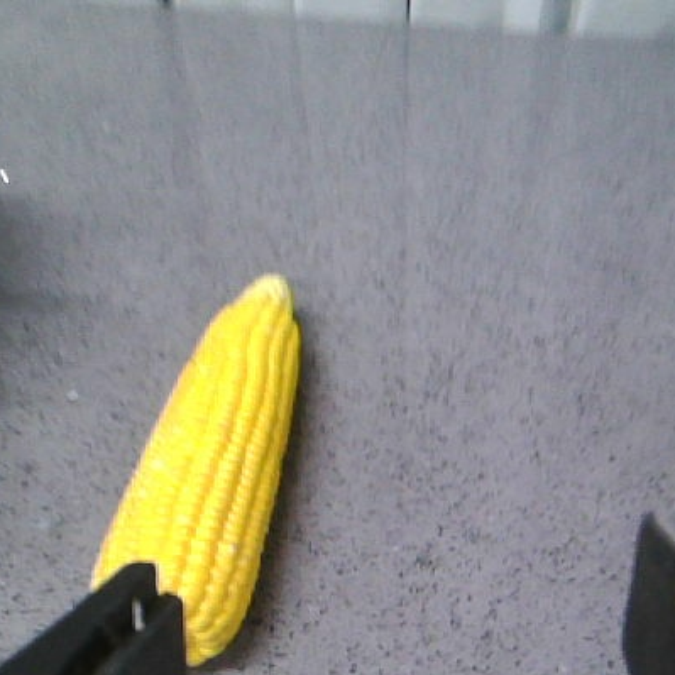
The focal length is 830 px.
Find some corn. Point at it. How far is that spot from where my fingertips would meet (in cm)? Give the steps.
Where the fingertips would meet: pixel (405, 615), depth ≈ 11.7 cm
Corn: pixel (195, 506), depth ≈ 27.1 cm
Forward = object depth - fingertip depth = 27.1 - 11.7 = 15.4 cm
Right of the fingertips ≈ -6.4 cm
Down from the fingertips ≈ 0.7 cm
Straight-line distance = √(forward² + right² + down²) = √(15.4² + (-6.4)² + 0.7²) = 16.7 cm
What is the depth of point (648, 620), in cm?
10.6
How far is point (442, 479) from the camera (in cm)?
33.6
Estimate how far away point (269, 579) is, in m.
0.305
